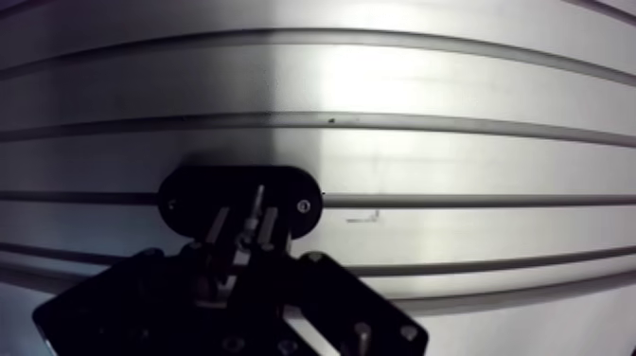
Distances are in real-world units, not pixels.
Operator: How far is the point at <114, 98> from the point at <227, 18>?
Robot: 0.090 m
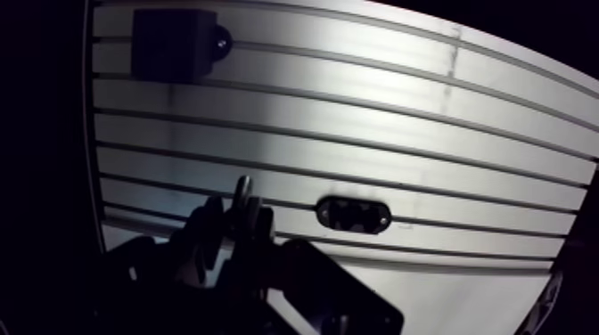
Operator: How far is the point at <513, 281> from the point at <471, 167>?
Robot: 0.256 m
